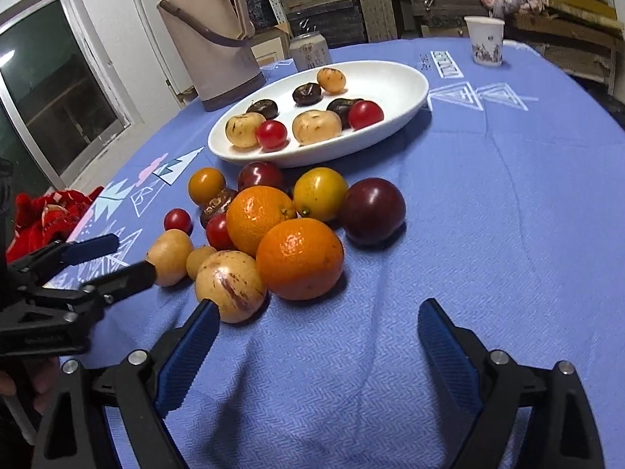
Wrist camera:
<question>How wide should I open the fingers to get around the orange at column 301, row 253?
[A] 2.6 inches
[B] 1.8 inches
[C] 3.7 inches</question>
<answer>B</answer>
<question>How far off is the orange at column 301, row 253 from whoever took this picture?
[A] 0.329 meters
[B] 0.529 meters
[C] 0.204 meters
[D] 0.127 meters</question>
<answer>D</answer>
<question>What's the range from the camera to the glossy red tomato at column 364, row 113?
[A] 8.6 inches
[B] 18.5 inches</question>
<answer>A</answer>
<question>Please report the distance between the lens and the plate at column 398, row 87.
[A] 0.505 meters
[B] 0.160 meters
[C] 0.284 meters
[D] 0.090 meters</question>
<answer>C</answer>
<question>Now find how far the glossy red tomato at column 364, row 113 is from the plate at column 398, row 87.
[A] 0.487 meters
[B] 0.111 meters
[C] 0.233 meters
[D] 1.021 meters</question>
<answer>B</answer>
